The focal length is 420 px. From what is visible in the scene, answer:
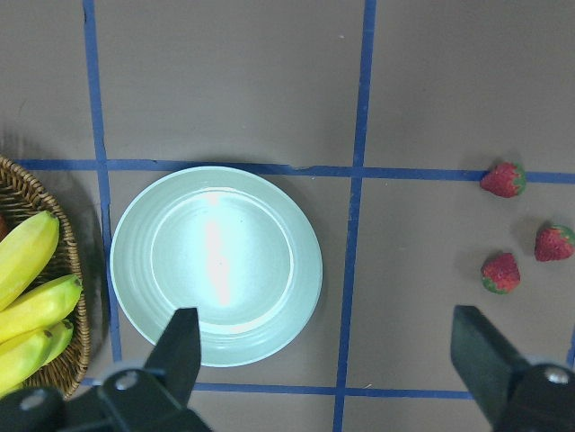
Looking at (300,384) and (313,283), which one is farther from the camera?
(300,384)

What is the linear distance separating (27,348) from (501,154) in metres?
0.45

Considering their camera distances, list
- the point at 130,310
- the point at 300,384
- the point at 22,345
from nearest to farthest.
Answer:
the point at 22,345, the point at 130,310, the point at 300,384

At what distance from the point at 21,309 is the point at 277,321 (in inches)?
8.85

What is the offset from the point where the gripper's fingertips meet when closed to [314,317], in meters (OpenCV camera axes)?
(0.008, 0.066, 0.270)

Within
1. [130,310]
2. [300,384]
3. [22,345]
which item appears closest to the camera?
[22,345]

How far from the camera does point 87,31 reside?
36.2 cm

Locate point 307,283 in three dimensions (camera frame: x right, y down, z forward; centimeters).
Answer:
(1.2, 6.5, 39.8)

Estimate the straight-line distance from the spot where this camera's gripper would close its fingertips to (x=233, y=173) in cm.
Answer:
22.8

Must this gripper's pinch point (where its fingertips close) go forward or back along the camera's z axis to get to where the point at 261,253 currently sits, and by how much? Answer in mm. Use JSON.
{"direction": "forward", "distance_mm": 244}

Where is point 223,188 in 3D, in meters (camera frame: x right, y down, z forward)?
(-0.065, -0.024, 0.382)

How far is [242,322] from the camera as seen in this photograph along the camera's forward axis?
0.42 meters

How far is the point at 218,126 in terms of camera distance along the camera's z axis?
1.247ft

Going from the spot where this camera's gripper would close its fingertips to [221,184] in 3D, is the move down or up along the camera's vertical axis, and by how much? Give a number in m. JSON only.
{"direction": "up", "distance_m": 0.066}

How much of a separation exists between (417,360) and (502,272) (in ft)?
0.42

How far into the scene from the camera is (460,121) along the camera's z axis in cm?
37.7

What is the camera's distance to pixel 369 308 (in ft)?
1.40

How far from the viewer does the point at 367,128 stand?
379 mm

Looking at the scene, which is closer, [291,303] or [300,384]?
[291,303]

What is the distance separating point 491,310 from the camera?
1.394 ft

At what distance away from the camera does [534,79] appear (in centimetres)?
36.6

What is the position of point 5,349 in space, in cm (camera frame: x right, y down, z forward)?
(-24.7, 11.5, 35.7)

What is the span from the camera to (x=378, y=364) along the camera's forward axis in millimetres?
443

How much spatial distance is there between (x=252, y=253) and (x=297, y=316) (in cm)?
7.4

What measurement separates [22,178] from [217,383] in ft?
0.91

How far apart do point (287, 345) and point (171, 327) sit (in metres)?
0.33
